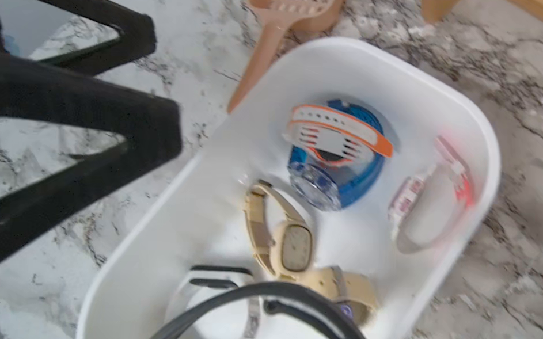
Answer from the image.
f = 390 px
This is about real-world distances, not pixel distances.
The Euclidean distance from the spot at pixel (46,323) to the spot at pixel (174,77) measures 8.4 in.
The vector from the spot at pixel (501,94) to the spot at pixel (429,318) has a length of 6.3 in.
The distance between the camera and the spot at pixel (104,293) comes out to 10.0 in.
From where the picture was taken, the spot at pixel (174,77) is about 15.6 in away.
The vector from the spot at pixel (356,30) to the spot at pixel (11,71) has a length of 11.5 in.
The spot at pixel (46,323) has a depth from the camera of 13.4 in.
